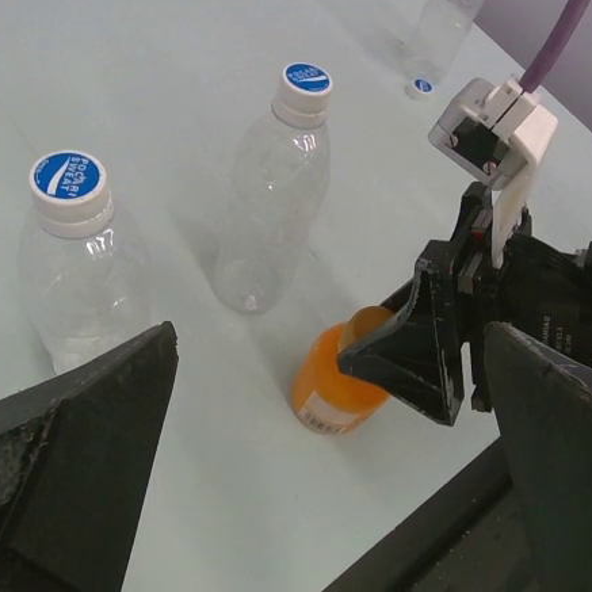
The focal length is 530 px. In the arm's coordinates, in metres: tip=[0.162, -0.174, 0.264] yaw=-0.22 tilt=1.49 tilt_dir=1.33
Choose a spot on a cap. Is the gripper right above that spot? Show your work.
Cap: pixel (69, 188)
Spot straight below the gripper: (227, 509)
Error right in the image ≈ -0.095 m
Error up in the image ≈ 0.076 m
Image right, in the arm's axes = (cos(yaw), sin(yaw)) = (cos(-0.22), sin(-0.22)) = (0.976, -0.218)
Image up, in the arm's axes = (-sin(yaw), cos(yaw)) = (0.218, 0.976)
Move = error right × image right + error up × image up = -0.095 × (0.976, -0.218) + 0.076 × (0.218, 0.976) = (-0.076, 0.095) m
Goal = tip + move = (0.162, -0.174) + (-0.076, 0.095) = (0.086, -0.079) m
Distance to move = √((-0.076)² + 0.095²) = 0.122 m
Lined up (within 0.02 m)? 0.122 ≥ 0.02, so no
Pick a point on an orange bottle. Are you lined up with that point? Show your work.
Orange bottle: pixel (332, 403)
Spot straight below the gripper: (227, 509)
Error right in the image ≈ 0.056 m
Error up in the image ≈ 0.058 m
Image right, in the arm's axes = (cos(yaw), sin(yaw)) = (cos(-0.22), sin(-0.22)) = (0.976, -0.218)
Image up, in the arm's axes = (-sin(yaw), cos(yaw)) = (0.218, 0.976)
Move = error right × image right + error up × image up = 0.056 × (0.976, -0.218) + 0.058 × (0.218, 0.976) = (0.067, 0.044) m
Goal = tip + move = (0.162, -0.174) + (0.067, 0.044) = (0.229, -0.130) m
Distance to move = √(0.067² + 0.044²) = 0.080 m
Lined up (within 0.02 m)? 0.080 ≥ 0.02, so no
